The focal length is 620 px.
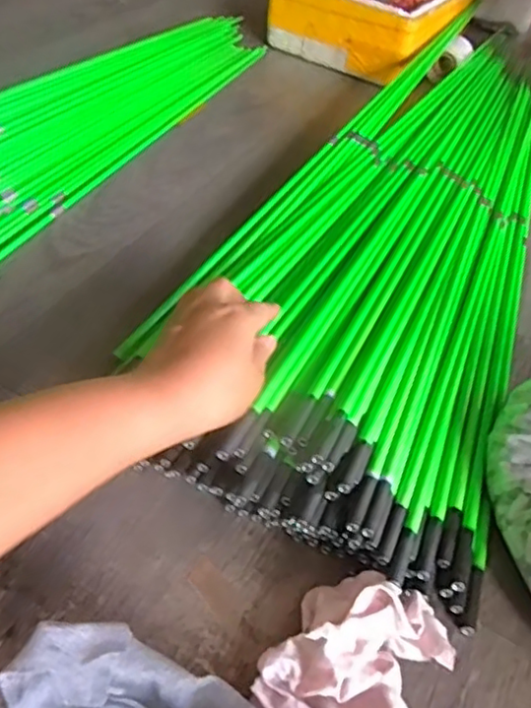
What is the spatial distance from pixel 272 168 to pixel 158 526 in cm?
46.1

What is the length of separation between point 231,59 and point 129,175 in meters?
0.347

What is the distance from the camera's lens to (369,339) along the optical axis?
0.451 metres

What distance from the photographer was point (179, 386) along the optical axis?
0.323 m

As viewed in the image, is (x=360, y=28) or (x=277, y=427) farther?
(x=360, y=28)

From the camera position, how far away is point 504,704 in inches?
13.17

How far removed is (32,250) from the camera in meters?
0.567

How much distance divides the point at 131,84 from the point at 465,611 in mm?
727

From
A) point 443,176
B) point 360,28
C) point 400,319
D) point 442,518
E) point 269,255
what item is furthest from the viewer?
point 360,28

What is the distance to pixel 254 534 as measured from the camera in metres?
0.390

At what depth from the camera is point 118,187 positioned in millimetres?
653

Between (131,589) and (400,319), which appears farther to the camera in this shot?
(400,319)

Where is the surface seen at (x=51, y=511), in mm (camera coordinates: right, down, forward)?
(-99, 73, 288)

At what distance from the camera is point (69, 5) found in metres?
1.017

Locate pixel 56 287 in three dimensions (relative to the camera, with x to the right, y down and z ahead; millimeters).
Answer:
(-180, -58, 537)

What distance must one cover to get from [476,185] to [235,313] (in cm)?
41.3

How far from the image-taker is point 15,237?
0.571 meters

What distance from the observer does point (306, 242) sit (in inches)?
21.67

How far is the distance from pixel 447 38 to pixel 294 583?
794mm

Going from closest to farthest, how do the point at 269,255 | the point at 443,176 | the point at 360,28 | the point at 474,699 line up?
1. the point at 474,699
2. the point at 269,255
3. the point at 443,176
4. the point at 360,28

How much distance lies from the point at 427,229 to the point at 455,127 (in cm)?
24.5

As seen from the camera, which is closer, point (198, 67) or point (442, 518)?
point (442, 518)

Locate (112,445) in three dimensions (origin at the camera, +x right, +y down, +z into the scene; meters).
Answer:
(-0.073, 0.044, 0.298)
